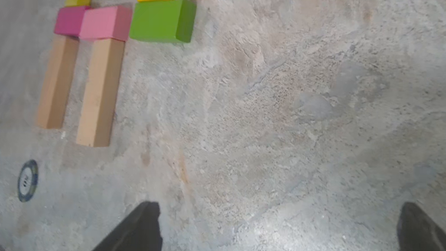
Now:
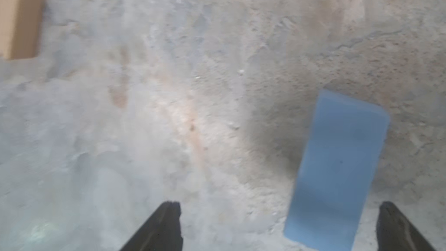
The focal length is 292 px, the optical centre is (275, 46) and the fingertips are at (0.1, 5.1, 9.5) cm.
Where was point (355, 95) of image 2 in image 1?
[268, 114]
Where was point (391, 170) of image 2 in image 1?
[301, 164]
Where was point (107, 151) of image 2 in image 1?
[140, 200]
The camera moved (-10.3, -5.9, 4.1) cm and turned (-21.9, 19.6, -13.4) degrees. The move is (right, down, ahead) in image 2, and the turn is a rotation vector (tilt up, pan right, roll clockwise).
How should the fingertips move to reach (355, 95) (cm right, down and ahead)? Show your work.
Same point in image 1: (268, 114)
Lens distortion: small
Without the rotation = (268, 114) rotated by (21.9, -19.6, 13.4) degrees = (160, -15)
Shift in x = 160 - 355 = -195 px
Pixels from centre = 160 - 275 = -115 px
Depth = (focal length * move right - pixels from centre * move ahead) / shift = (292 * (-10.3) - (-115) * 4.1) / (-195) = (-3007.6 - (-471.5)) / (-195) = -2536.1 / (-195) = 13.0 cm
Right of the camera ≈ 3.6 cm
Down from the camera ≈ 2.0 cm
From the fingertips = (right, down, depth) - fingertips = (3.6, 2.0, 13.0) - (0.1, 5.1, 9.5) = (3.5, -3.1, 3.5) cm
Would the fingertips close on that exact spot? no
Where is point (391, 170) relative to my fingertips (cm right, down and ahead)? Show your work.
Same point in image 1: (301, 164)
Lens distortion: small
Without the rotation = (301, 164) rotated by (21.9, -19.6, 13.4) degrees = (186, 40)
Shift in x = 186 - 391 = -205 px
Pixels from centre = 186 - 275 = -89 px
Depth = (focal length * move right - pixels from centre * move ahead) / shift = (292 * (-10.3) - (-89) * 4.1) / (-205) = (-3007.6 - (-364.9)) / (-205) = -2642.7 / (-205) = 12.9 cm
Right of the camera ≈ 5.1 cm
Down from the camera ≈ 5.1 cm
From the fingertips = (right, down, depth) - fingertips = (5.1, 5.1, 12.9) - (0.1, 5.1, 9.5) = (5.0, 0.0, 3.4) cm
Would the fingertips close on that exact spot? no
